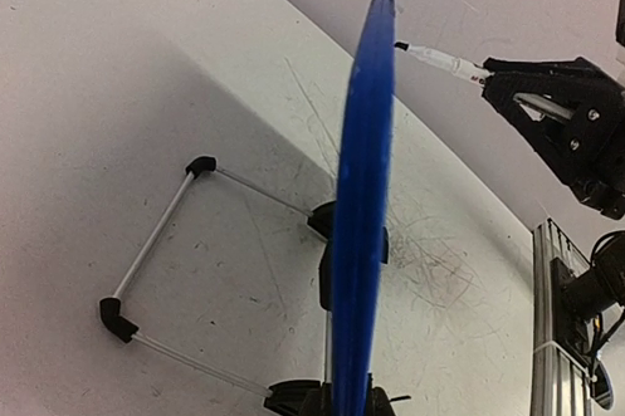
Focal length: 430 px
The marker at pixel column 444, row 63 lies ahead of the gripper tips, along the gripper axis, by 16.1cm.
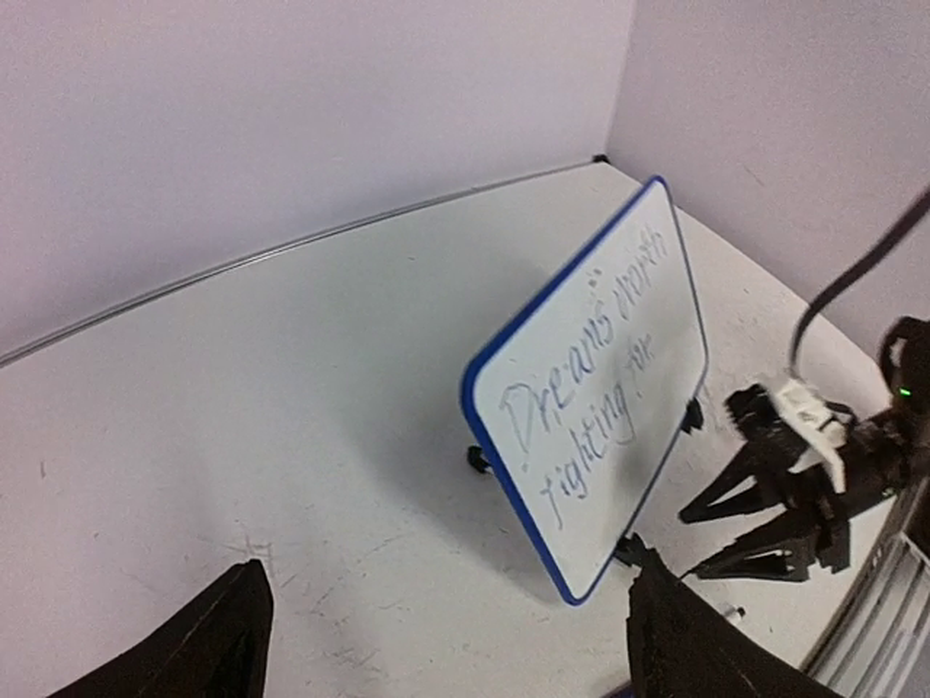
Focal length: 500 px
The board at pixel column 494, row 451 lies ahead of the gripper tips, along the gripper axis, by 13.0cm.
